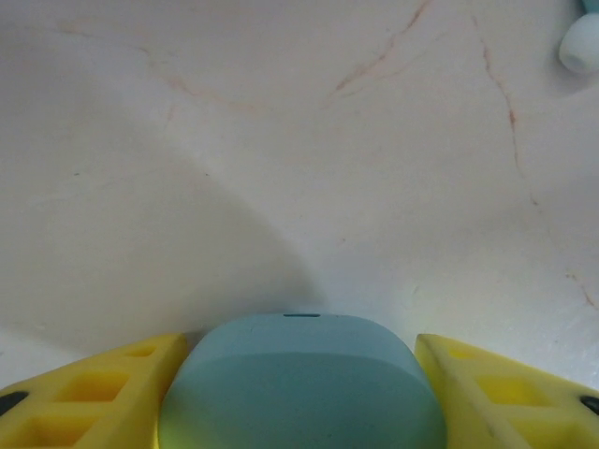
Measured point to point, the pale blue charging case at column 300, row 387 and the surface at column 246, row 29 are 0.078 metres apart.
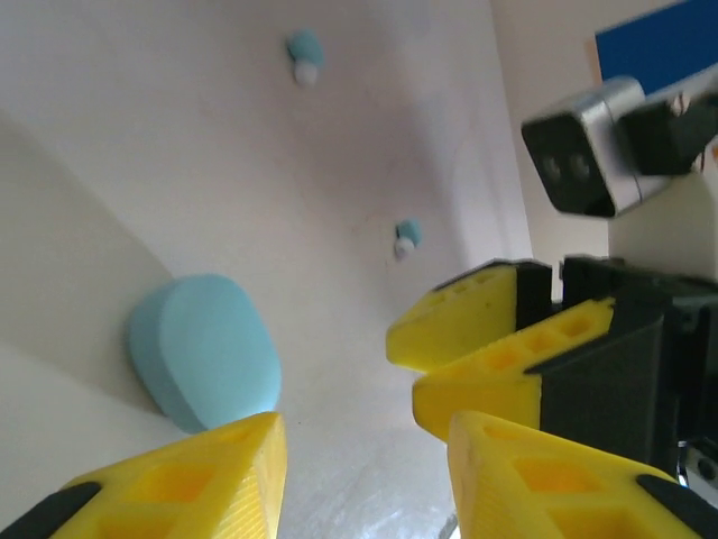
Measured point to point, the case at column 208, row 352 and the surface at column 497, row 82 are 0.625 metres apart.
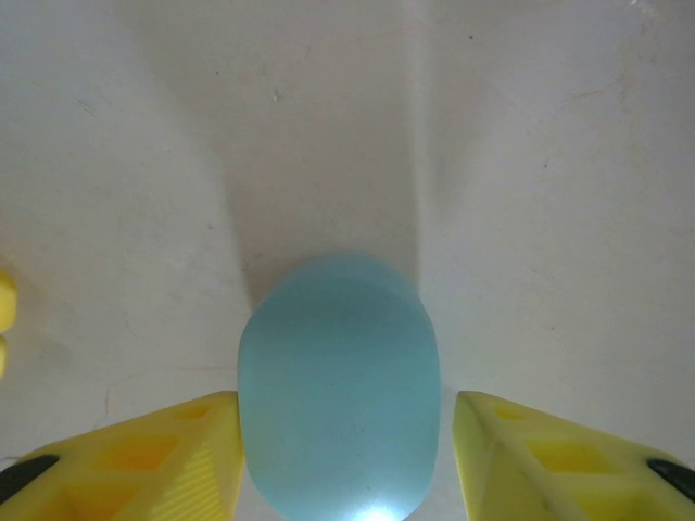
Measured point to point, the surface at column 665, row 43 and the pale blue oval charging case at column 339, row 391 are 0.094 metres apart.
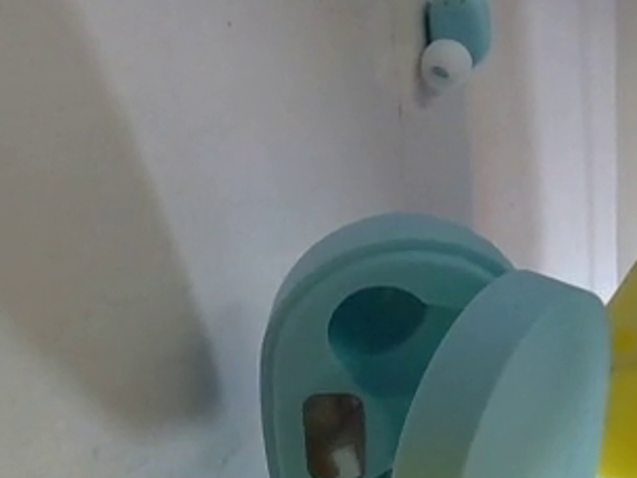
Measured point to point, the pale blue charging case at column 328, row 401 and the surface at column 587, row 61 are 0.409 metres apart.
